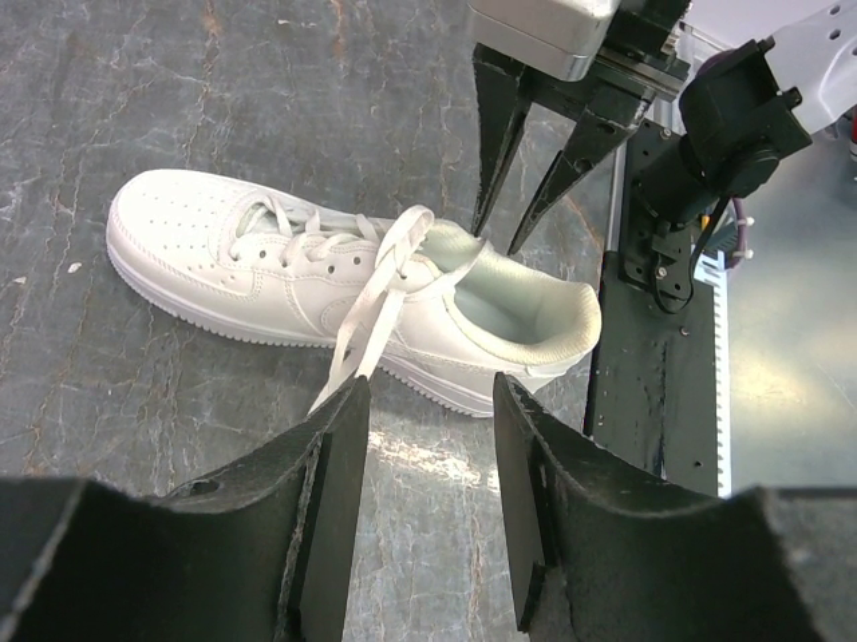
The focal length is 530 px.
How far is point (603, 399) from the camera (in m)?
0.401
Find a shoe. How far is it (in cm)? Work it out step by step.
Pixel: (255, 264)
Endpoints: (116, 267), (596, 340)
Size in pixels = sqrt((596 - 116)^2 + (340 - 267)^2) = 486 px
True size ≈ 26.9 cm
Depth = focal length * true size / size in pixels = 530 * 26.9 / 486 = 29.3 cm
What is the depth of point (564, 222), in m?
0.456
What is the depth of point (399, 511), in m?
0.322
